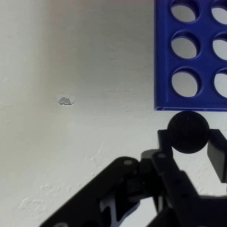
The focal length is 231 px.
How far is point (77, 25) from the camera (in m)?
0.263
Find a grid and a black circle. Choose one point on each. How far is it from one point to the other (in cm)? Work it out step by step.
Grid: pixel (207, 102), depth ≈ 18.0 cm
Black circle: pixel (188, 132), depth ≈ 16.7 cm
Offset across the image ≈ 2.8 cm
Depth offset = 18.0 - 16.7 = 1.3 cm
Straight-line distance = sqrt(offset across the image^2 + depth offset^2) = sqrt(2.8^2 + 1.3^2) = 3.1 cm
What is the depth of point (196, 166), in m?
0.298
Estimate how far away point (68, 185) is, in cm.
24.2
